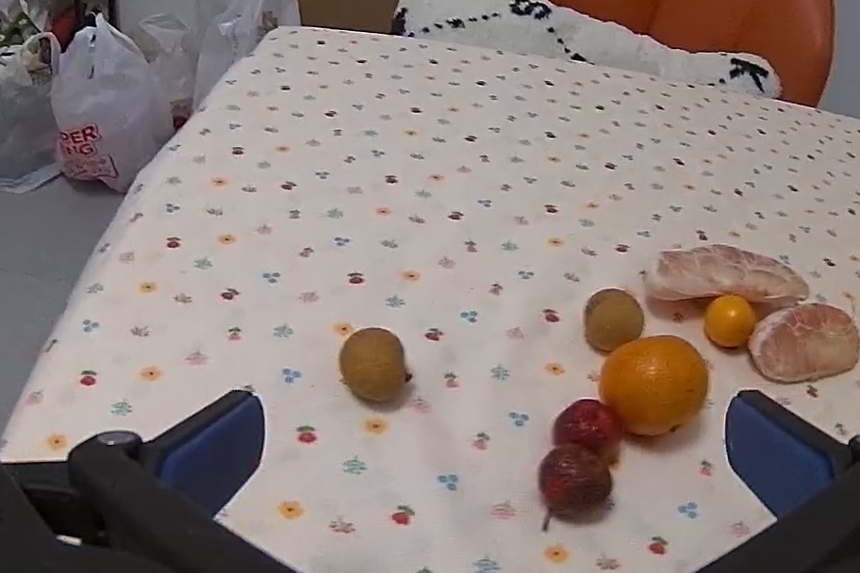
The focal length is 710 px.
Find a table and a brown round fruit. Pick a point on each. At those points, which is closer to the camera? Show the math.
Table: pixel (410, 186), depth ≈ 38.2 cm
Brown round fruit: pixel (372, 365), depth ≈ 24.9 cm
Compare the depths: 24.9 < 38.2
Closer: brown round fruit
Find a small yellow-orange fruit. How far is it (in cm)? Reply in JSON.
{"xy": [730, 321], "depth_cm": 31.1}
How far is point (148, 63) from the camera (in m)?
1.354
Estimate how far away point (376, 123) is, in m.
0.431
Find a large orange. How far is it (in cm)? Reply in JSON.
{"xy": [653, 384], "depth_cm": 24.8}
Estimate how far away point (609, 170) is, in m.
0.438
